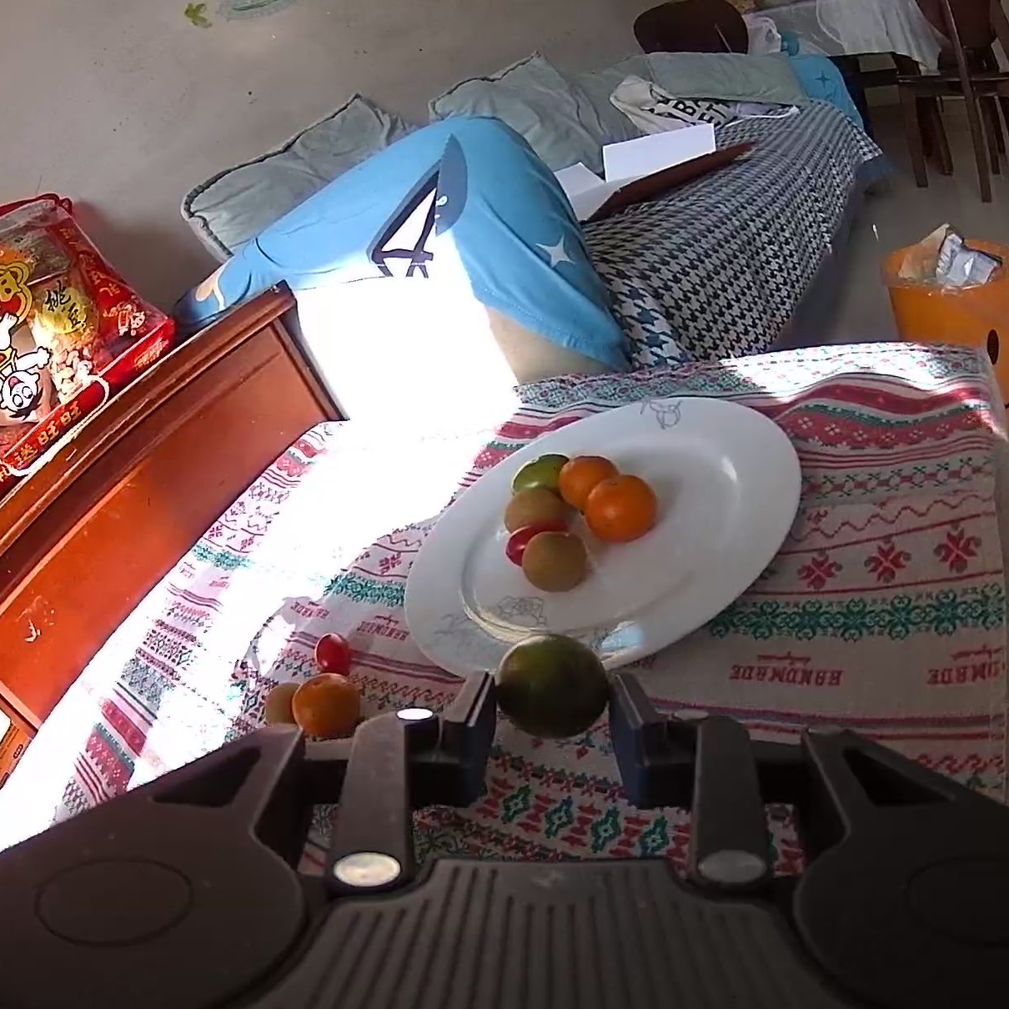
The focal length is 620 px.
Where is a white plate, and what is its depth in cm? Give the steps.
Pixel: (721, 468)
Endpoints: (407, 625), (797, 458)
Apparent span = sqrt((797 - 407)**2 + (625 - 458)**2) = 424 px
Actual span ~ 19.8 cm
Distance from the camera = focal length * actual span / apparent span = 620 * 19.8 / 424 = 29.0 cm
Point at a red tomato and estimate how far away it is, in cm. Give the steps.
Pixel: (522, 535)
Endpoints: (507, 555), (554, 520)
Apparent span = sqrt((554 - 507)**2 + (555 - 520)**2) = 59 px
Actual span ~ 2.8 cm
Distance from the camera = focal length * actual span / apparent span = 620 * 2.8 / 59 = 29.4 cm
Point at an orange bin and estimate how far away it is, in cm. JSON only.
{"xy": [985, 313], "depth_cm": 53.1}
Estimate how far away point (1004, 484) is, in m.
0.203
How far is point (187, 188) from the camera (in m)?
0.757
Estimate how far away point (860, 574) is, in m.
0.215
